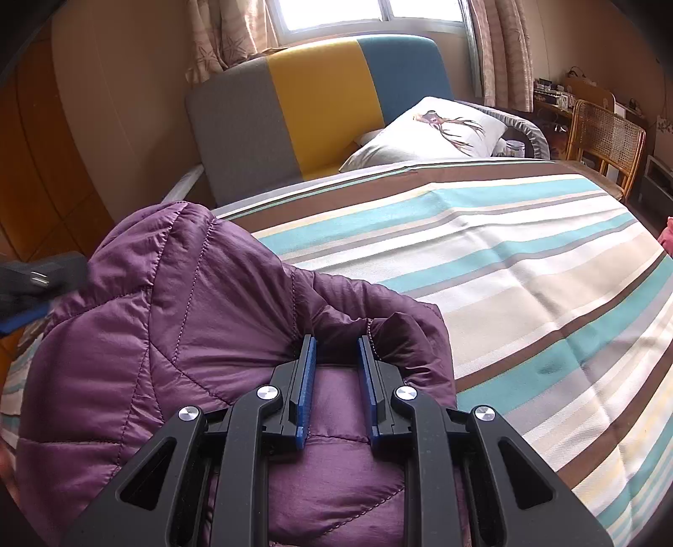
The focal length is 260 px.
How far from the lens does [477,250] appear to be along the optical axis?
19.6 cm

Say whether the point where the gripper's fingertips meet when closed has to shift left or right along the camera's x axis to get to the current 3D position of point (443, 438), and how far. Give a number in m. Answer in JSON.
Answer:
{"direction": "right", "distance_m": 0.028}

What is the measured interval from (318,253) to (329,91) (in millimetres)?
897

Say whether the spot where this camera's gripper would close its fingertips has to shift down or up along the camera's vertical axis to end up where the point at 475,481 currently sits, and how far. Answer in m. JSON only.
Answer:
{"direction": "down", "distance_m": 0.020}

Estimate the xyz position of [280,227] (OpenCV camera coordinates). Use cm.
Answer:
(-6.2, -6.0, 27.3)

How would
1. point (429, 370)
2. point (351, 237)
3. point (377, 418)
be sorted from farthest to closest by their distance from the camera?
point (351, 237) → point (429, 370) → point (377, 418)

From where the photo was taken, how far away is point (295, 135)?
865 millimetres

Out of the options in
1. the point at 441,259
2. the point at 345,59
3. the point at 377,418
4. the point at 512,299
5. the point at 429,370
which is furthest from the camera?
the point at 345,59

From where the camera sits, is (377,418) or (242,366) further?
(242,366)

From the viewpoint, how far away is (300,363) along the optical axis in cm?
9.8

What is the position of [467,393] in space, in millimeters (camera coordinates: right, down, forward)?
(72, 62, 121)

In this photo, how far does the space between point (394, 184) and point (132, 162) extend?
154.2cm

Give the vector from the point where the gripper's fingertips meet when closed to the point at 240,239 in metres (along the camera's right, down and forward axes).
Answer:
(-0.056, -0.060, 0.008)

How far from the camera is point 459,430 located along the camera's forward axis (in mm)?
64

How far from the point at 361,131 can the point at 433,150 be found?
469 millimetres

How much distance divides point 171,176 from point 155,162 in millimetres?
142

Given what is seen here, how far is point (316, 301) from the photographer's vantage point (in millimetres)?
130

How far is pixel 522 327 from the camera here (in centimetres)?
13.9

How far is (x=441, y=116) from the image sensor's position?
0.602 meters

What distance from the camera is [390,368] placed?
0.314ft

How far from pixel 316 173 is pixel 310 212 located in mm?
693

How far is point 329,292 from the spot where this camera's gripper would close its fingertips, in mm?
32

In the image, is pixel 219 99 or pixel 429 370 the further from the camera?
pixel 219 99

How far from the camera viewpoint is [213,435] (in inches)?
2.47

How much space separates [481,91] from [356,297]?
1.503m

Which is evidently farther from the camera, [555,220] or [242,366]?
[555,220]

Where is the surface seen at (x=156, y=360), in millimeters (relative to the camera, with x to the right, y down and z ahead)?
(-85, 37, 96)
